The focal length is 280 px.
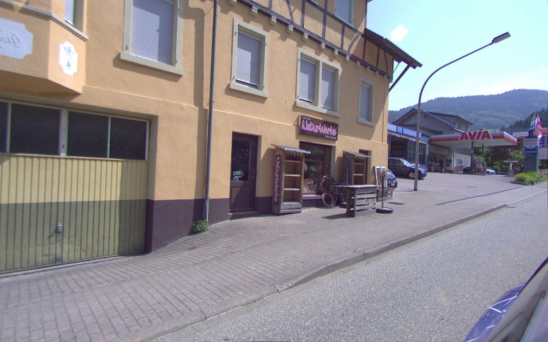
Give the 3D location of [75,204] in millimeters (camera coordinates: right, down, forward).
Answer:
(-3724, 682, 5426)

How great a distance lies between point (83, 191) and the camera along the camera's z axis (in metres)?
5.54

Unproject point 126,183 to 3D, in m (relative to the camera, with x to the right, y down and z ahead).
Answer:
(-3.06, 0.33, 6.04)

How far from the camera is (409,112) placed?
46648 millimetres

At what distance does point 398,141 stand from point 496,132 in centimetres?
1062

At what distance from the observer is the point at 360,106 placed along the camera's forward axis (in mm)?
11284

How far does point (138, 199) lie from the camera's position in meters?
6.18

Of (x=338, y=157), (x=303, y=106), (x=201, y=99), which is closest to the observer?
(x=201, y=99)

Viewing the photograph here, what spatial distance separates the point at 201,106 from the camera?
6.83m

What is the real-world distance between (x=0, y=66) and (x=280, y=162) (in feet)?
19.5

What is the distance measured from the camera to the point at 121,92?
5.67 meters

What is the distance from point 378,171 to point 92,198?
10.4 metres

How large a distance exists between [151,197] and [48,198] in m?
1.80

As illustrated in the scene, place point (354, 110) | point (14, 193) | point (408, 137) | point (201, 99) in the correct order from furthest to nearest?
point (408, 137), point (354, 110), point (201, 99), point (14, 193)

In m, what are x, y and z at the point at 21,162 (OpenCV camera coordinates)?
(-4.32, -0.08, 4.92)

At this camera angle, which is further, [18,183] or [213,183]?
[213,183]

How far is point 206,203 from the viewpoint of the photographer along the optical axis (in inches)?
269

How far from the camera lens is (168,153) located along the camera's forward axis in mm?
6322

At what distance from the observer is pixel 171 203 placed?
6358 mm

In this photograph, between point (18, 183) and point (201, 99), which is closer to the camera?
point (18, 183)

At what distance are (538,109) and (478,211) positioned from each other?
31.8 metres

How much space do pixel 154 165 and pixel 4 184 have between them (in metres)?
2.43

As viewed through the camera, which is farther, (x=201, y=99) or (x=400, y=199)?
(x=400, y=199)
